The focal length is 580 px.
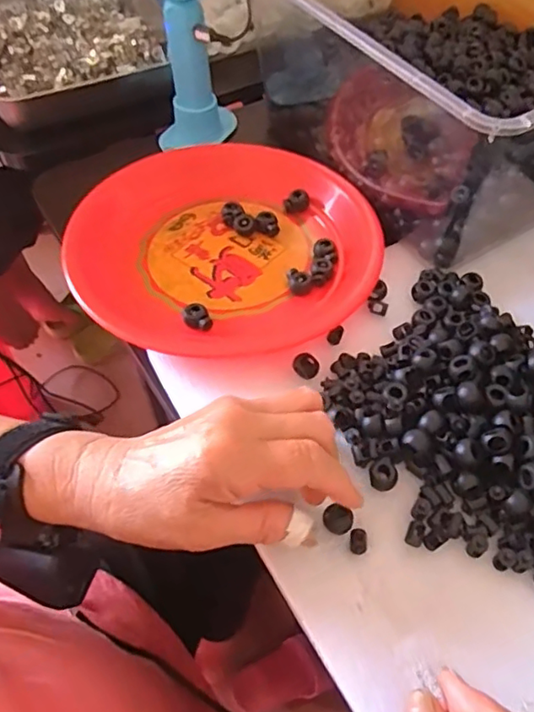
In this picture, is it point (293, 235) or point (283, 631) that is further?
point (283, 631)

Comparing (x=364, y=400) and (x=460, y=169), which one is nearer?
(x=364, y=400)

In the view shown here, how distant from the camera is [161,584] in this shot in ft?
2.495

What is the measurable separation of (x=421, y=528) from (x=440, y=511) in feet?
0.051

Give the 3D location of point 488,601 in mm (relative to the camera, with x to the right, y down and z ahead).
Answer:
(123, 137, 310)

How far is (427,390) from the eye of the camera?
0.364 m

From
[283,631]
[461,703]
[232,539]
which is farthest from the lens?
[283,631]

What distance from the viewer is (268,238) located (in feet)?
1.518

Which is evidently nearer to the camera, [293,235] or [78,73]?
[293,235]

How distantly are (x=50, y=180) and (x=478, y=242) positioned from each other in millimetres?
364

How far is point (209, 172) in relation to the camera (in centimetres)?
49.8

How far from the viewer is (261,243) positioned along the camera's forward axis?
1.511ft

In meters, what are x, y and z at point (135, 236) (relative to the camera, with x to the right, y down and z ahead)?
(-0.103, -0.094, 0.463)

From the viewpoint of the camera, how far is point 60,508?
11.76 inches

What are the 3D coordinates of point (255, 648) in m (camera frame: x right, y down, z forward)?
(-0.019, 0.491, 0.961)

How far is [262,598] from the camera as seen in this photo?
0.999m

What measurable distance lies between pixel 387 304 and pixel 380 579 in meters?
0.196

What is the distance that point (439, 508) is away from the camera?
12.95 inches

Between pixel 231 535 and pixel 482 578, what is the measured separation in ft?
0.485

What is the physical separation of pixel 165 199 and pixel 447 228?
0.766 ft

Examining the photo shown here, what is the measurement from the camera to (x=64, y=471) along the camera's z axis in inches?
11.73

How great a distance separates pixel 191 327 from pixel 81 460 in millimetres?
133

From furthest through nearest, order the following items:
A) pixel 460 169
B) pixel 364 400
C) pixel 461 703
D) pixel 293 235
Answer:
pixel 293 235, pixel 460 169, pixel 364 400, pixel 461 703
